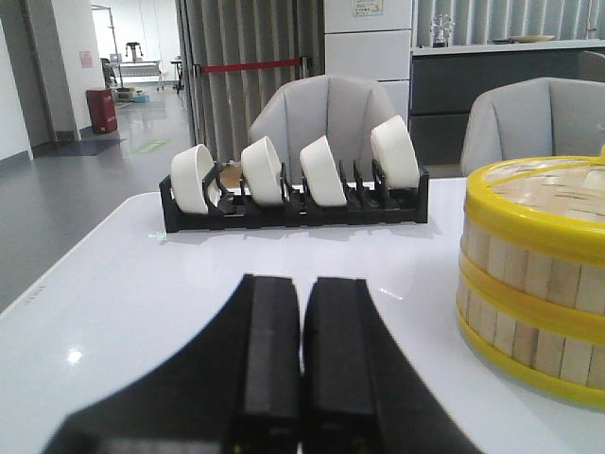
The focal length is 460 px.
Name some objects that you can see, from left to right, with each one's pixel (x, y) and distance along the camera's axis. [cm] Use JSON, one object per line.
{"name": "white cup", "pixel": [188, 169], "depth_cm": 70.1}
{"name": "white cup", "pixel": [260, 161], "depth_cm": 71.0}
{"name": "white cup", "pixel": [325, 188], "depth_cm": 69.8}
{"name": "light gray chair", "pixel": [345, 110], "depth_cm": 154.6}
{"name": "black dish rack", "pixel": [376, 204], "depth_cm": 73.7}
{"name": "white cup", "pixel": [392, 148], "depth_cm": 69.1}
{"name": "yellow bamboo steamer", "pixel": [530, 295], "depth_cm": 35.6}
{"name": "light gray chair", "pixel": [541, 116], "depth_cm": 108.1}

